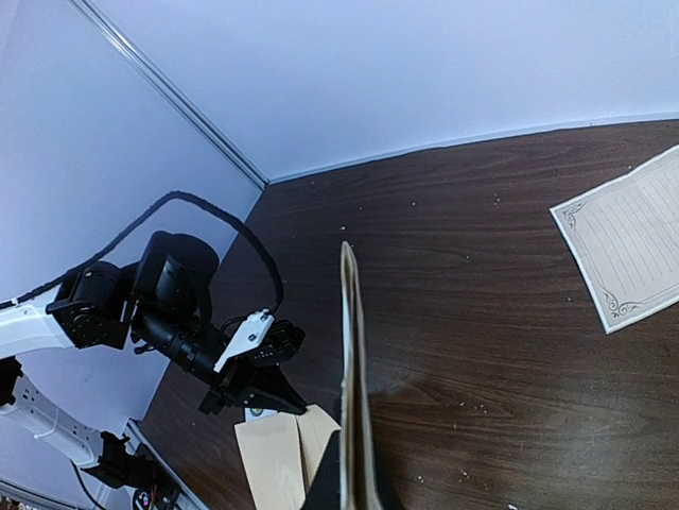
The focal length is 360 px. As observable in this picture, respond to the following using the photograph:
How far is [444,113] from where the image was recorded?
58.7 cm

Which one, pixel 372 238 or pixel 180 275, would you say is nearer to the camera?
pixel 180 275

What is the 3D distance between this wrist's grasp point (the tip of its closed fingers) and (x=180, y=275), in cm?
25.3

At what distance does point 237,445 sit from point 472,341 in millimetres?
376

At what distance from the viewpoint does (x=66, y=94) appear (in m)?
0.58

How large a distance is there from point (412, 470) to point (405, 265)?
0.28 m

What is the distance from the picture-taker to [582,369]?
288 mm

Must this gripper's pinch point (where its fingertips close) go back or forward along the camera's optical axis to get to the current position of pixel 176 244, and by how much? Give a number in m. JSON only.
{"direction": "forward", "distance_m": 0.215}

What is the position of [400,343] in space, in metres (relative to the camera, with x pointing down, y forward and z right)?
(0.113, 0.437, 0.070)

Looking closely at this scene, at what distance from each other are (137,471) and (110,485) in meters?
0.06

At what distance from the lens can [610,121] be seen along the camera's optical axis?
16.77 inches

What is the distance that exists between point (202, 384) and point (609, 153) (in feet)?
2.56

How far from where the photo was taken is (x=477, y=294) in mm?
413

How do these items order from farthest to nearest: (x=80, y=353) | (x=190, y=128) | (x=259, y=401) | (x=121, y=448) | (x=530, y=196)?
(x=190, y=128), (x=80, y=353), (x=121, y=448), (x=530, y=196), (x=259, y=401)

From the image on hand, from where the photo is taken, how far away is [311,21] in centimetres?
52.5

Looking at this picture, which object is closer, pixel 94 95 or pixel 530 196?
pixel 530 196

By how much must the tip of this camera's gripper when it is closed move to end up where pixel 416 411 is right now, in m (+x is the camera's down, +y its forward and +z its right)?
(0.122, 0.277, 0.078)

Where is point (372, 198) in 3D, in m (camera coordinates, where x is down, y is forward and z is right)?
(-0.098, 0.646, 0.052)

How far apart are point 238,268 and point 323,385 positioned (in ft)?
1.33

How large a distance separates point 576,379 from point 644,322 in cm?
9.4

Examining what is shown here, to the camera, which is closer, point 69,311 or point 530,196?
point 69,311

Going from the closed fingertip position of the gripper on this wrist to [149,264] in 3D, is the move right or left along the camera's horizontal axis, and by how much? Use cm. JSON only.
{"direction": "left", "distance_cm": 17.7}

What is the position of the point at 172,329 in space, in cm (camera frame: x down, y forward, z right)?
(7.6, 32.3, -17.0)

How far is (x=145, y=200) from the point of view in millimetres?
754

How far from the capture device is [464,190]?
0.53 meters

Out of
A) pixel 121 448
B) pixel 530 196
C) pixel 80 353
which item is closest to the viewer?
pixel 530 196

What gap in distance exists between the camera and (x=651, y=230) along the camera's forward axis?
308 millimetres
